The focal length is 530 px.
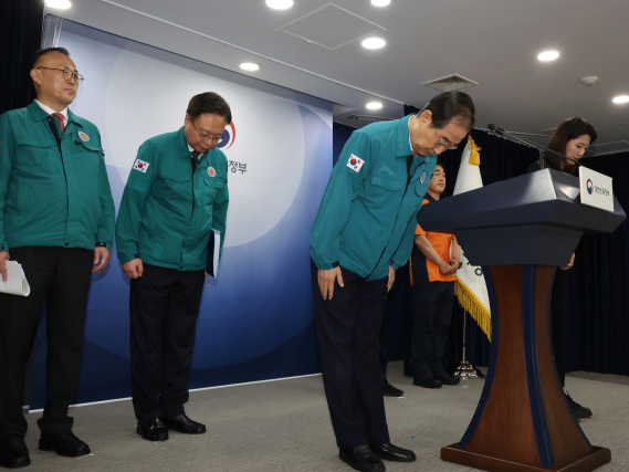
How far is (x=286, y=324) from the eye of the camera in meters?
4.15

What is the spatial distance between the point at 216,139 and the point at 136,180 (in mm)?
381

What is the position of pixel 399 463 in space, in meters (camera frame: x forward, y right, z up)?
(1.91, 0.31, -0.82)

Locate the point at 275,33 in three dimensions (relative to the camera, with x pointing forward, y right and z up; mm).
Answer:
(3250, -238, 1242)

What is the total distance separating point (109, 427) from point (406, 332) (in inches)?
99.6

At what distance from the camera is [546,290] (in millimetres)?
1805

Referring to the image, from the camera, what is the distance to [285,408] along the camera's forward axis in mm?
2958

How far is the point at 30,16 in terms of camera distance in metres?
2.48

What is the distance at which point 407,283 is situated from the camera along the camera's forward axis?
4.56m

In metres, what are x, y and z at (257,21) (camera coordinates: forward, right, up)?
(3.11, -0.34, 1.26)

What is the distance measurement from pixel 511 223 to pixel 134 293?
60.4 inches

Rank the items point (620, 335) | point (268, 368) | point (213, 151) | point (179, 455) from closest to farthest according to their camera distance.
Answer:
point (179, 455)
point (213, 151)
point (268, 368)
point (620, 335)

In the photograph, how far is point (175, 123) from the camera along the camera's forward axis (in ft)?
11.7

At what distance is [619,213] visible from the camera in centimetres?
189

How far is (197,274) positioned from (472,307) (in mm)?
2590

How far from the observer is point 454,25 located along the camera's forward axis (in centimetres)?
313

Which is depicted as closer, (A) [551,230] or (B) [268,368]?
(A) [551,230]

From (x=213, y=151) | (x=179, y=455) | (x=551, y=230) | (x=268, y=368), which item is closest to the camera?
(x=551, y=230)

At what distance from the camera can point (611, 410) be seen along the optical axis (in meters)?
3.00

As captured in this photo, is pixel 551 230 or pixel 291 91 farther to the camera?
pixel 291 91

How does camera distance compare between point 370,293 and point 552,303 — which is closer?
point 370,293

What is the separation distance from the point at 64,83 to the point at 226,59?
1738 mm

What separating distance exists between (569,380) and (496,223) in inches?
126
